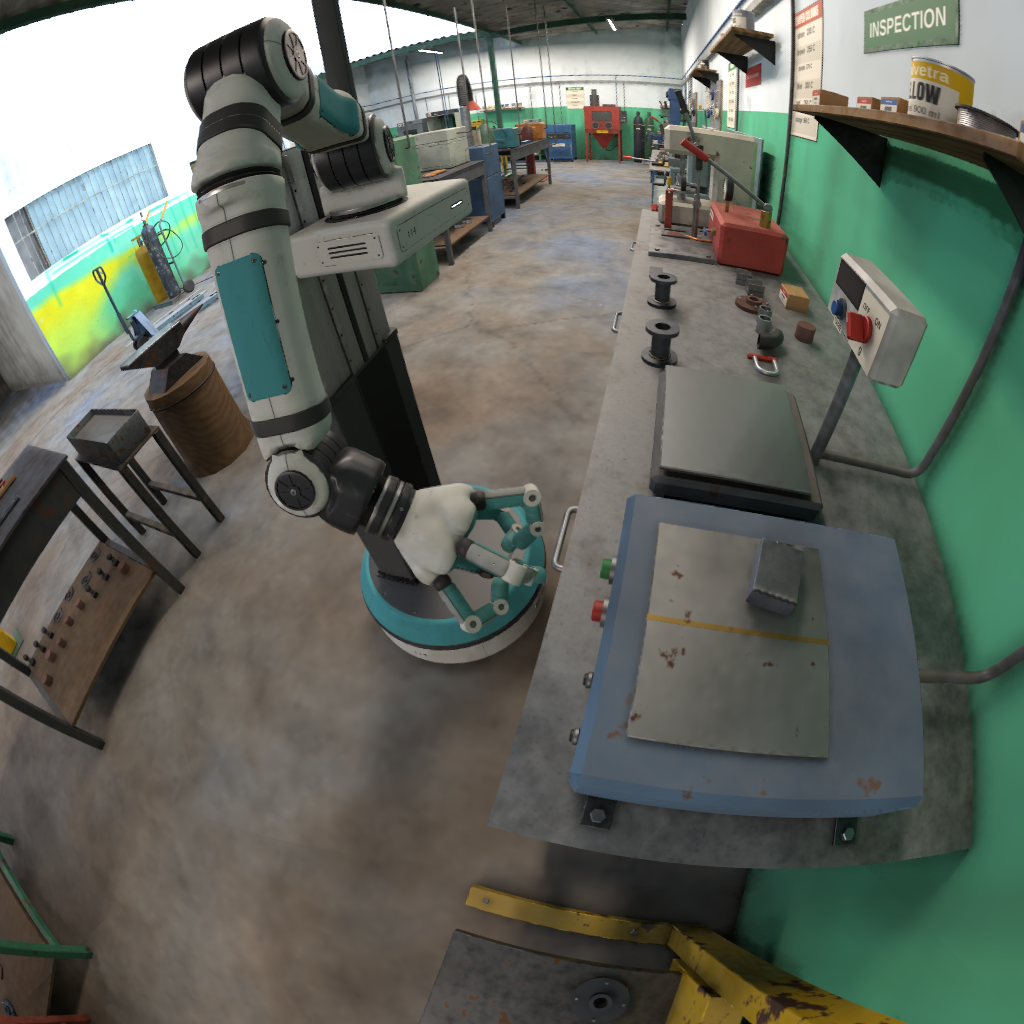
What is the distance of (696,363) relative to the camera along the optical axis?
88.3 cm

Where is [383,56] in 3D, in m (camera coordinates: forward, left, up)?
(5.787, 2.706, 9.593)

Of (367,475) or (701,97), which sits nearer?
(367,475)

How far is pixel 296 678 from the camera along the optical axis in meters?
1.390

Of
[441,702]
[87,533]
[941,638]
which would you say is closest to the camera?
[941,638]

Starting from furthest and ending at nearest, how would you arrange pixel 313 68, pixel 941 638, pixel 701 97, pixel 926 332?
pixel 313 68
pixel 701 97
pixel 926 332
pixel 941 638

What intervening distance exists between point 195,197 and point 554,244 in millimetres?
6783

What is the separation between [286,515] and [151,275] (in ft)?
21.157

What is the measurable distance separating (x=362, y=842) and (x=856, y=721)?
1.302m

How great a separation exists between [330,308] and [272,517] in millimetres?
1447

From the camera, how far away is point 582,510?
0.659 metres

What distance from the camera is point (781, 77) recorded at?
1079 mm

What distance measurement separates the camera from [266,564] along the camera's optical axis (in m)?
1.722

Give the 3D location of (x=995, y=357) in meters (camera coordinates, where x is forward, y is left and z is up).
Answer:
(0.376, -0.740, 0.237)

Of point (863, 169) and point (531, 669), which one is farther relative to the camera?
point (531, 669)

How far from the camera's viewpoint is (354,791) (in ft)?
3.729

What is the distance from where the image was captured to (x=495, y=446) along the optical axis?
2.029m

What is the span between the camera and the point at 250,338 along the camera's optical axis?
0.998ft

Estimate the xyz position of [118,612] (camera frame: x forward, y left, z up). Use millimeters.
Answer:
(1372, 1664, -425)

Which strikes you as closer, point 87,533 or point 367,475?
point 367,475

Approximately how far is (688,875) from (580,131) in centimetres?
1260.3

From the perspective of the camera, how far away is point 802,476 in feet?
1.922

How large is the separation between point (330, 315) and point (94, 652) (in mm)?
1765
